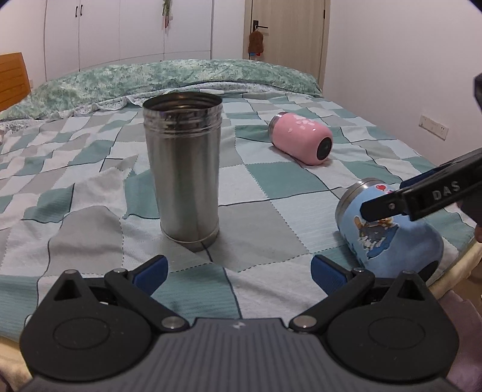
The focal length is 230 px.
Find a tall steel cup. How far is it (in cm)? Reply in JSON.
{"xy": [184, 169], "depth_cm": 16.8}
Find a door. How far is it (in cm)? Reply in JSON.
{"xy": [289, 39], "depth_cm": 179.9}
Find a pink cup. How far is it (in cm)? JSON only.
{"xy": [301, 142], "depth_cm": 38.0}
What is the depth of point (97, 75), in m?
0.839
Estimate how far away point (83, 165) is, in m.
0.371
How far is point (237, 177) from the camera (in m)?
0.347
